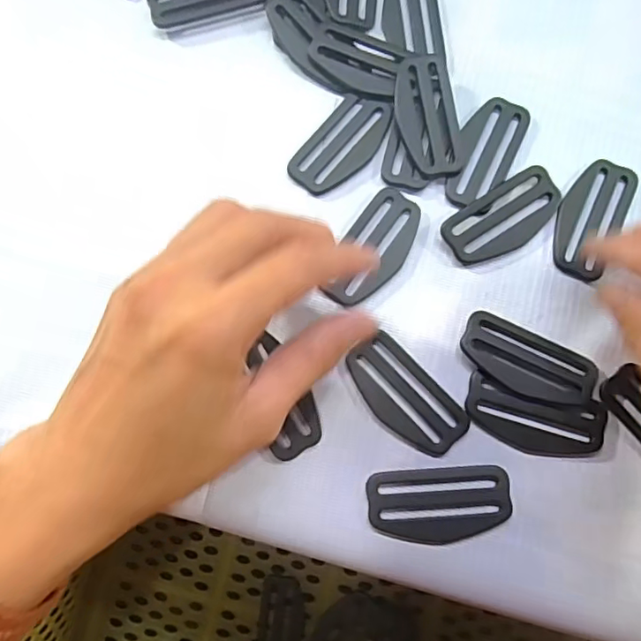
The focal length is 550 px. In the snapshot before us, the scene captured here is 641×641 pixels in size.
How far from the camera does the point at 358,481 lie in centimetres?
23.3

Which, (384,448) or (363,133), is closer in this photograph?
(384,448)

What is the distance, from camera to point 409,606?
358 mm

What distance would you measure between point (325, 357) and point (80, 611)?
0.298 metres

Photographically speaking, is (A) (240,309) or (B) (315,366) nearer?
(A) (240,309)

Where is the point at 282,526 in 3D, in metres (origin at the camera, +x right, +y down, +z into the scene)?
(-0.016, 0.087, 0.230)

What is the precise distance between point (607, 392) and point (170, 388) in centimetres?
18.7

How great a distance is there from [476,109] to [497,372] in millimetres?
128

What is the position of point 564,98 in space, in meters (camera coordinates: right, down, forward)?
(0.121, -0.110, 0.271)

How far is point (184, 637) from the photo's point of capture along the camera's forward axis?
364 mm

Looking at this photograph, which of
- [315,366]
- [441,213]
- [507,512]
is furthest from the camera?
[441,213]

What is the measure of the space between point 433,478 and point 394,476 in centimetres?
1.7

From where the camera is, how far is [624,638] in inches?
8.69

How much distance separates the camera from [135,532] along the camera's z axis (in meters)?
0.363

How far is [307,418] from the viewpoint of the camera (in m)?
0.234

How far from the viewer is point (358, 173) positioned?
0.857ft

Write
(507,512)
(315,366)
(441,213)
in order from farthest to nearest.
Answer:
(441,213)
(507,512)
(315,366)

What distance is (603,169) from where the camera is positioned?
0.853ft

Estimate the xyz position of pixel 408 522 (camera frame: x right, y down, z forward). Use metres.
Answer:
(0.037, 0.084, 0.228)

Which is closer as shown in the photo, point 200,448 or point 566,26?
point 200,448

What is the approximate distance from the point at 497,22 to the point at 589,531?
0.246 m

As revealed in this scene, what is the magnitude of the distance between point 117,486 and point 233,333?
5.8 centimetres

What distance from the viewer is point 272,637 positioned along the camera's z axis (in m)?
0.362
